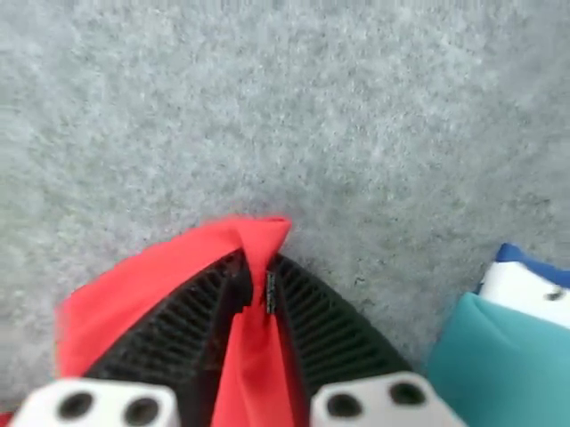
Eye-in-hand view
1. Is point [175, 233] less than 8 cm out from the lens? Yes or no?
no
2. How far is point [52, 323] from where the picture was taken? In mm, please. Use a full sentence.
Looking through the camera, point [52, 323] is about 152 mm away.
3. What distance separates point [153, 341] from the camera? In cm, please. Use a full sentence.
Point [153, 341] has a depth from the camera of 9 cm.
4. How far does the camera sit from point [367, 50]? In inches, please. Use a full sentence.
The camera sees point [367, 50] at a depth of 6 in.
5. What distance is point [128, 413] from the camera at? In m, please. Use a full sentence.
Seen from the camera, point [128, 413] lies at a depth of 0.07 m.
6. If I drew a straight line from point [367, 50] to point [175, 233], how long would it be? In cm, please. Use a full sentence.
Taking depth into account, point [367, 50] and point [175, 233] are 10 cm apart.
